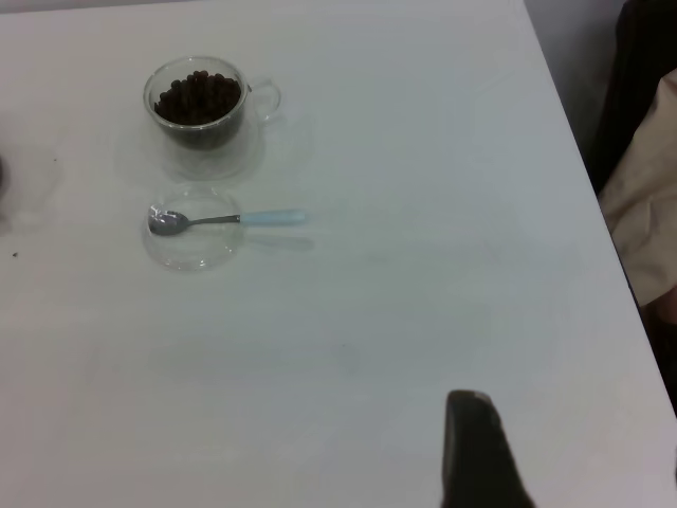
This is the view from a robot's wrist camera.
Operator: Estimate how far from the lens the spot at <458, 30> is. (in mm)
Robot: about 697 mm
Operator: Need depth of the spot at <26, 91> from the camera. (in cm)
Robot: about 65.7 cm
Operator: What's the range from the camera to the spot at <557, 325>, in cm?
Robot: about 51.2 cm
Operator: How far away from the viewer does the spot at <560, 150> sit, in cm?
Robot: about 60.6 cm
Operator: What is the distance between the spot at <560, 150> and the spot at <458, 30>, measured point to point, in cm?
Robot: about 18.8 cm
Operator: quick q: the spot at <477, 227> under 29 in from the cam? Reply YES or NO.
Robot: YES
